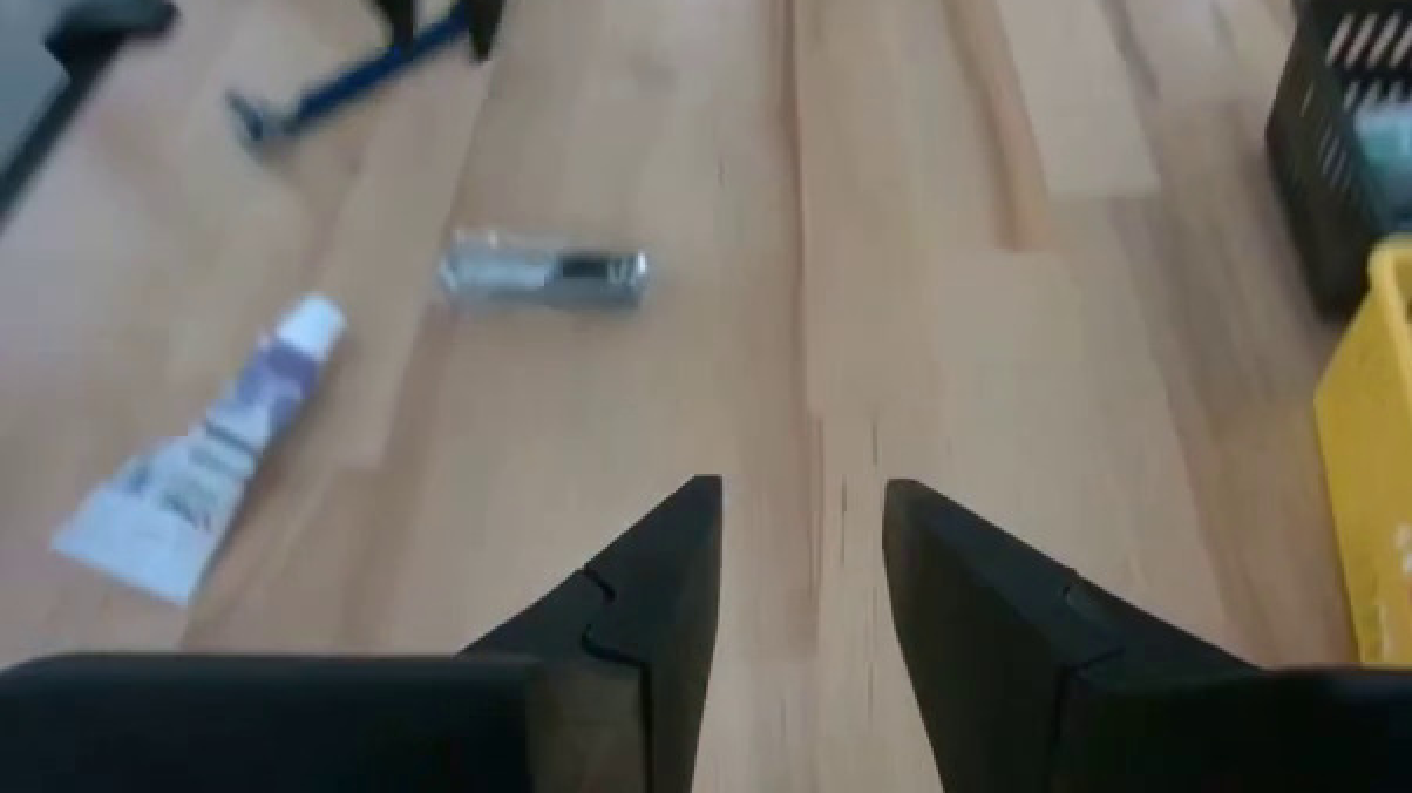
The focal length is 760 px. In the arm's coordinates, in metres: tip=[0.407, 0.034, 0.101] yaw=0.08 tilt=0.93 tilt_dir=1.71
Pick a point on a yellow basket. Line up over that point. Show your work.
Yellow basket: at (1410, 390)
Spot straight below the gripper: (821, 666)
Gap right in the picture: about 0.135 m
Gap up in the picture: about 0.045 m
Picture right, in the arm's axes = (cos(yaw), sin(yaw)) = (cos(0.08), sin(0.08)) = (0.997, 0.080)
Picture up, in the arm's axes = (-sin(yaw), cos(yaw)) = (-0.080, 0.997)
Move = gap right * picture right + gap up * picture up = 0.135 * (0.997, 0.080) + 0.045 * (-0.080, 0.997) = (0.131, 0.056) m
New position = tip + move = (0.407, 0.034) + (0.131, 0.056) = (0.538, 0.090) m
Length of the move = sqrt(0.131^2 + 0.056^2) = 0.142 m
Lined up before the move (within 0.02 m)? 0.142 >= 0.02, so no
